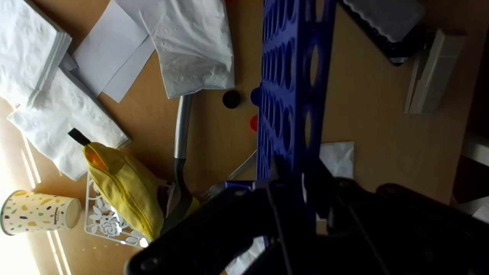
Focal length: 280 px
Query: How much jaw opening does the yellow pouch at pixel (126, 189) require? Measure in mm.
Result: 89 mm.
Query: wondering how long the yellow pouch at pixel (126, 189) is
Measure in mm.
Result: 179 mm.
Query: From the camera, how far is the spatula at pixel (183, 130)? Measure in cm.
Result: 47.8 cm.
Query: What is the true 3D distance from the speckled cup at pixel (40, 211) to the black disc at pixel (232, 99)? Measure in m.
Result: 0.420 m.
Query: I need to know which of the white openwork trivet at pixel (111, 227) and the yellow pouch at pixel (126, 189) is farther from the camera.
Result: The white openwork trivet.
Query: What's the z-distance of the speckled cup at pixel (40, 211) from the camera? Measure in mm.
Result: 528 mm.
